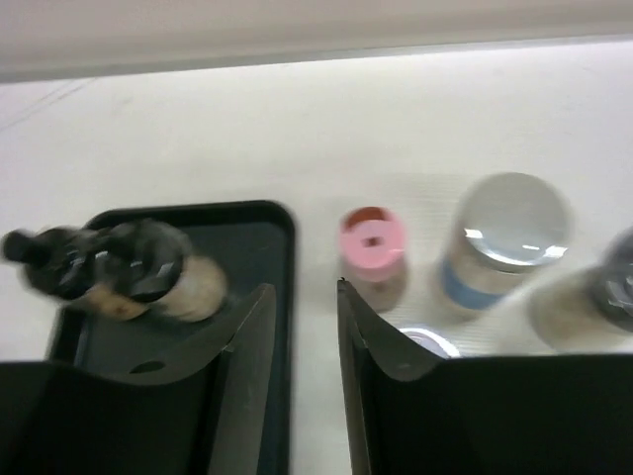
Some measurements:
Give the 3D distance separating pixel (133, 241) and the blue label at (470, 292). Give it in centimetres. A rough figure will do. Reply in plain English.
Around 25 cm, point to point.

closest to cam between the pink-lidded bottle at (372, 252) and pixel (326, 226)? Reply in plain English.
The pink-lidded bottle at (372, 252), it seems.

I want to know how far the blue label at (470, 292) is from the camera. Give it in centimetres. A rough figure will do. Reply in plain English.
27 cm, roughly.

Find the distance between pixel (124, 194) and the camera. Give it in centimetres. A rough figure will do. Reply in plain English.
About 45 cm from the camera.

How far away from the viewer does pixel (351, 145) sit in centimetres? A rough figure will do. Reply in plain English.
About 42 cm from the camera.

